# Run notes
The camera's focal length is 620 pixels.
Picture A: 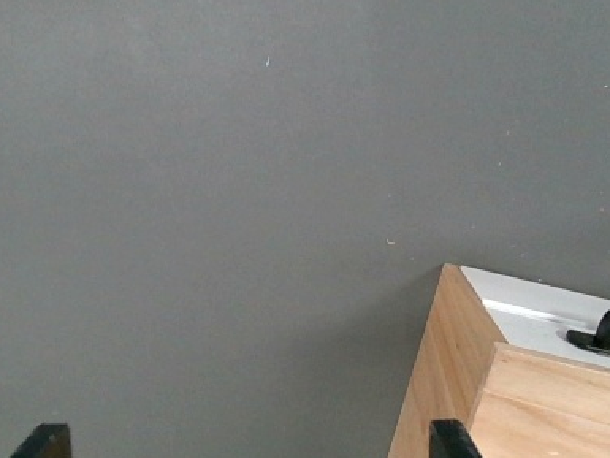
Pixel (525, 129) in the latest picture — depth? Roughly 563 millimetres.
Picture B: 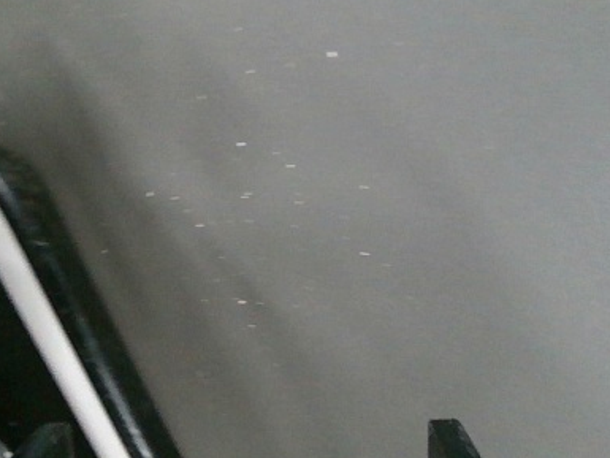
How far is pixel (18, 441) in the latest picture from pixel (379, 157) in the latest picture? Roughly 203 millimetres.
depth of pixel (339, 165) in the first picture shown Roughly 577 millimetres.
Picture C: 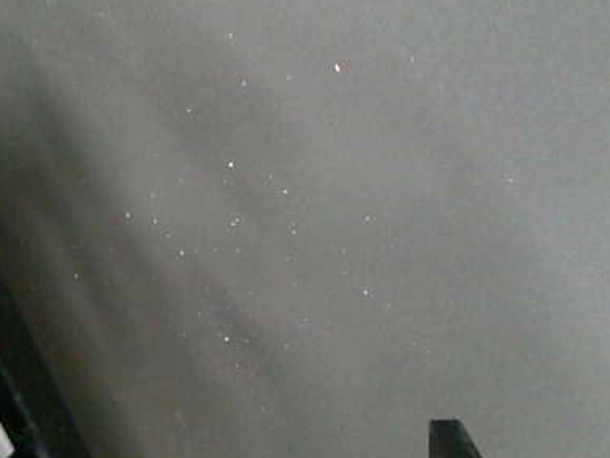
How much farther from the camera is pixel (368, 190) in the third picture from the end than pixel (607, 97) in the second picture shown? 313 millimetres.
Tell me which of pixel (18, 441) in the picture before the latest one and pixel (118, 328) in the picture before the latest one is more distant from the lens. Pixel (118, 328) in the picture before the latest one.
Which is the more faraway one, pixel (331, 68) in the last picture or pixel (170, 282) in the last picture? Pixel (170, 282) in the last picture.
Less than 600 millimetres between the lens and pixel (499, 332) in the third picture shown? Yes.
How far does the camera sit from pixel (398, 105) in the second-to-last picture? Roughly 280 millimetres.
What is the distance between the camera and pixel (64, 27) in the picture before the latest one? Roughly 286 millimetres.
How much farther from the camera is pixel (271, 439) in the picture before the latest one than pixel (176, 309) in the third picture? 59 millimetres.
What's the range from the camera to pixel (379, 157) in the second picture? Roughly 288 millimetres.
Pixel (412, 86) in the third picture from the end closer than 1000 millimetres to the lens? Yes.
